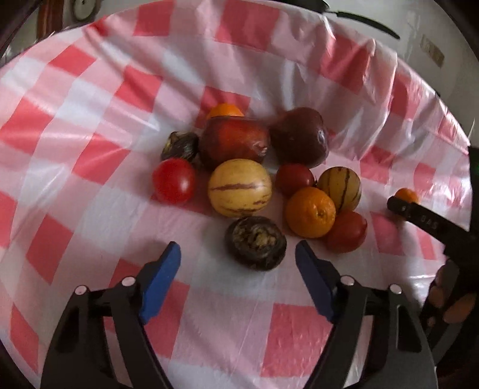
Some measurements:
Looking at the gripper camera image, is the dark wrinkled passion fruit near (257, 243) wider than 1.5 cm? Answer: yes
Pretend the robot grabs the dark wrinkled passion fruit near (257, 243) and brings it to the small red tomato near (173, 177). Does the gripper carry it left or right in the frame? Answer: left
